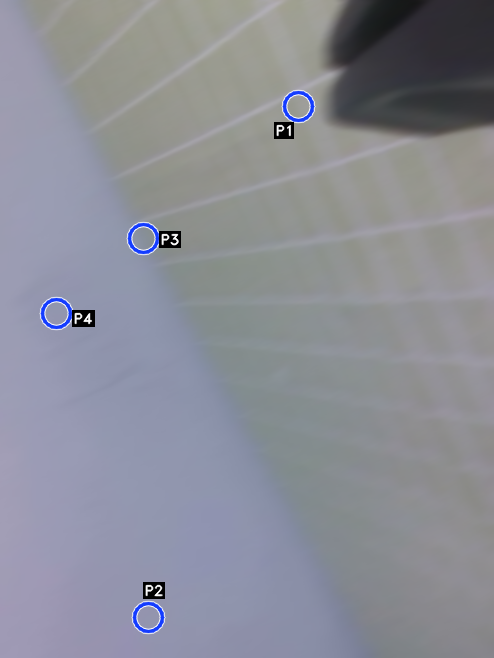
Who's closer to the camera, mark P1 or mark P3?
In the depth comparison of mark P1 and mark P3, the closer one is mark P1.
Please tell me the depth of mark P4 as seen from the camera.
Mark P4 has a depth from the camera of 71.3 cm.
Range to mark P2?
The estimated depth of mark P2 from the camera is 75.6 cm.
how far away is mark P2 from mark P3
Measured point to point, mark P3 and mark P2 are 39.4 cm apart.
